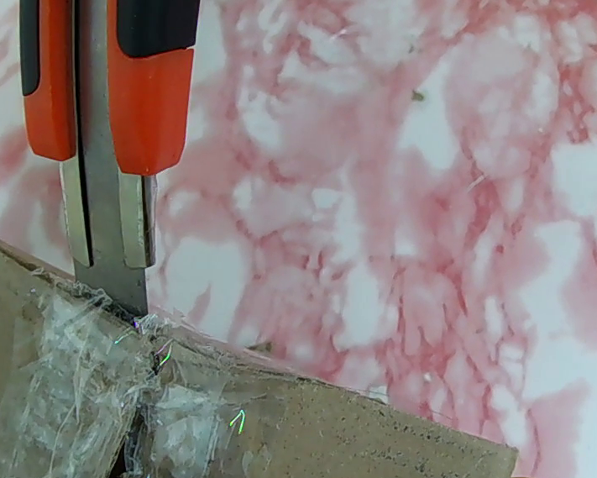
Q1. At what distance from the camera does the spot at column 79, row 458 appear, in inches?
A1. roughly 3.6 inches

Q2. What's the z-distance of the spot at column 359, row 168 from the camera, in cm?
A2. roughly 27.9 centimeters

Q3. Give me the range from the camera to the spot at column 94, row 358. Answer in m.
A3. roughly 0.098 meters

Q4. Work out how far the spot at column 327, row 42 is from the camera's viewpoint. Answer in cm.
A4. roughly 30.9 centimeters

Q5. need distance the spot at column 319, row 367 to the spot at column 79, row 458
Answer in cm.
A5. roughly 16.8 centimeters

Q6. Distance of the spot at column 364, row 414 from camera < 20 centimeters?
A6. yes

